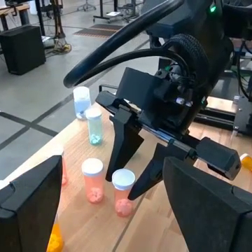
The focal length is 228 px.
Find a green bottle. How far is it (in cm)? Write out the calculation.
Pixel: (94, 126)
Edge pixels: (92, 105), (98, 144)
Size in pixels = sqrt((98 - 92)^2 + (144 - 105)^2) = 39 px
Real size: about 7.1 cm
Depth = focal length * real size / size in pixels = 228 * 7.1 / 39 = 41.5 cm
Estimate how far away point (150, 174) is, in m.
0.279
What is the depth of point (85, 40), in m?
4.619
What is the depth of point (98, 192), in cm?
30.0
